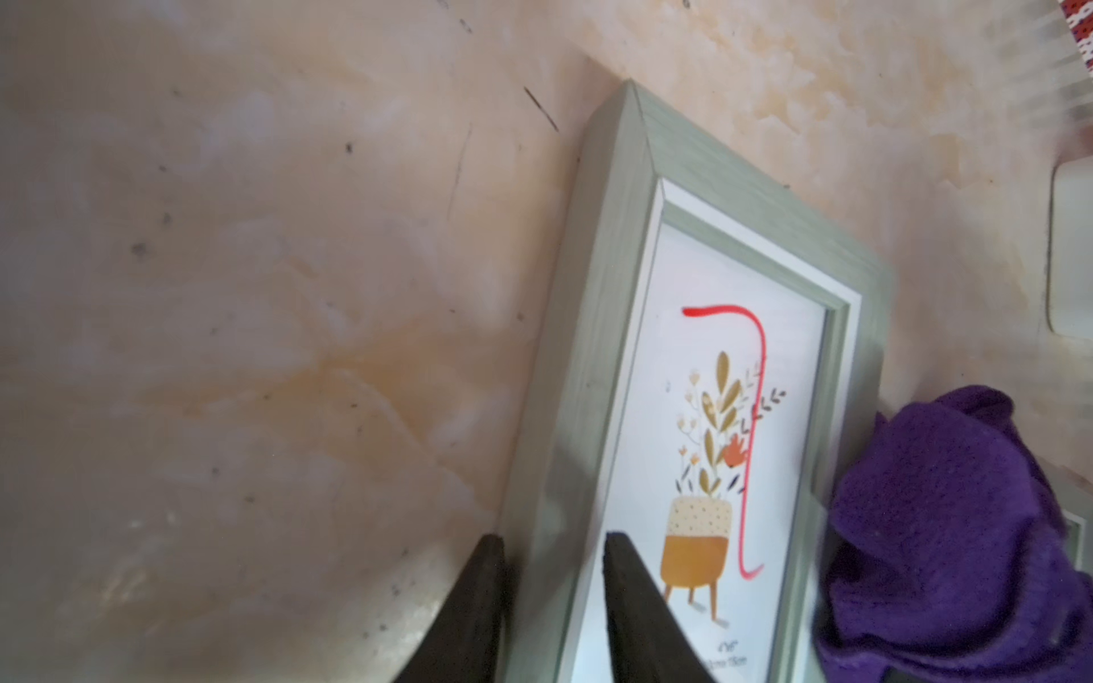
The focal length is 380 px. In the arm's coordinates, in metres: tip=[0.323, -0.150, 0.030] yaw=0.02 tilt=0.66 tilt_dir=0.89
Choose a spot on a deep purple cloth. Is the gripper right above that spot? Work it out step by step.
Deep purple cloth: pixel (962, 599)
Where the gripper would land: (548, 553)
Offset right in the image ≈ 0.117 m
Offset up in the image ≈ -0.021 m
Image right, in the arm's axes = (cos(yaw), sin(yaw)) = (cos(0.02), sin(0.02)) = (1.000, 0.020)
Image up, in the arm's axes = (-sin(yaw), cos(yaw)) = (-0.020, 1.000)
Move = offset right × image right + offset up × image up = 0.117 × (1.000, 0.020) + (-0.021) × (-0.020, 1.000) = (0.117, -0.019) m
Target = tip + move = (0.323, -0.150) + (0.117, -0.019) = (0.440, -0.169) m
Distance to move = √(0.117² + (-0.019)²) = 0.119 m
Lined up (within 0.02 m)? 0.119 ≥ 0.02, so no
